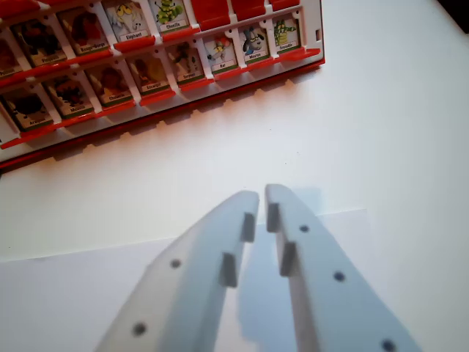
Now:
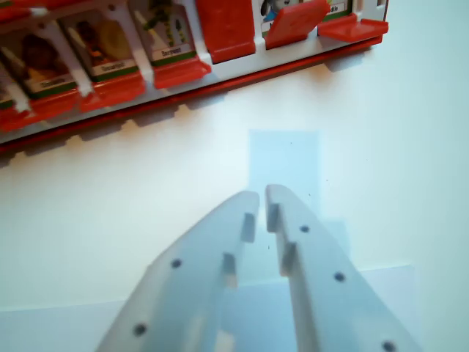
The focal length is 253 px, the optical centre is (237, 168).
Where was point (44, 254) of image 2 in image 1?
[106, 209]
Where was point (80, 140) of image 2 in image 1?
[129, 135]
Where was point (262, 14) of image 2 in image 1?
[244, 51]
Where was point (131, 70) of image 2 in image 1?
[164, 87]
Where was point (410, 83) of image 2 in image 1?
[349, 88]
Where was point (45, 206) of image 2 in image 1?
[107, 178]
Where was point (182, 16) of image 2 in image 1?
[196, 54]
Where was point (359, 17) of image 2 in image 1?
[305, 48]
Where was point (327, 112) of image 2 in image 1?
[293, 110]
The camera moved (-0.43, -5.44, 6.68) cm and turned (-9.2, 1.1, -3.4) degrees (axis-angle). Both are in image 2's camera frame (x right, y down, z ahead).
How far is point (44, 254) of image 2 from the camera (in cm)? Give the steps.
Match in image 1: (106, 209)
Lens distortion: small
Corrected for the turn = (106, 209) rotated by (9.2, -1.1, 3.4) degrees = (100, 160)
Disparity in y = 160 − 254 = -94 px
Pixels from centre = 160 − 168 = -8 px
Depth = (focal length × move down − pixels from centre × move ahead) / disparity = (253 × (-5.44) − (-8) × 6.68) / (-94) = (-1376.32 − (-53.44)) / (-94) = -1322.88 / (-94) = 14.1 cm
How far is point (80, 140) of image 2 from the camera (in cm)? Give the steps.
Match in image 1: (129, 135)
Lens distortion: small
Corrected for the turn = (129, 135) rotated by (9.2, -1.1, 3.4) degrees = (123, 85)
Disparity in y = 85 − 140 = -55 px
Pixels from centre = 85 − 168 = -83 px
Depth = (focal length × move down − pixels from centre × move ahead) / disparity = (253 × (-5.44) − (-83) × 6.68) / (-55) = (-1376.32 − (-554.44)) / (-55) = -821.88 / (-55) = 14.9 cm
